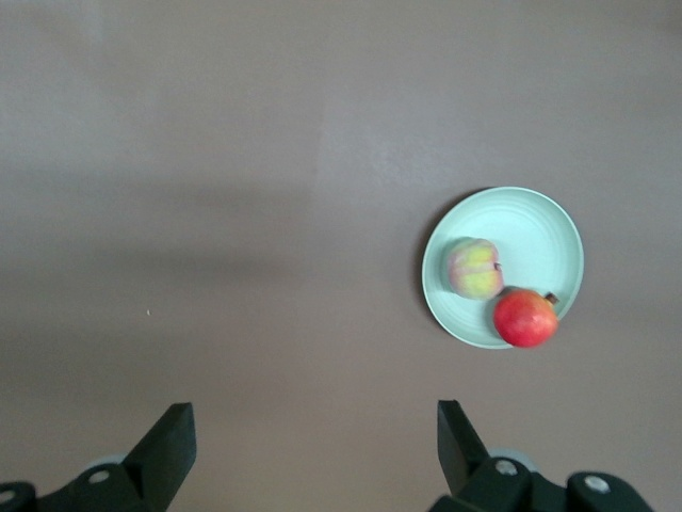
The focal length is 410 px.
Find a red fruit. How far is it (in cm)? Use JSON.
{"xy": [524, 317], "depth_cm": 53.3}
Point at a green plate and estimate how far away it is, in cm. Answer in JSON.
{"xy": [536, 237], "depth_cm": 57.6}
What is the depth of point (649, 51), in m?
0.540
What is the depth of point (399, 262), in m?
0.575
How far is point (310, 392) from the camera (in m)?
0.603
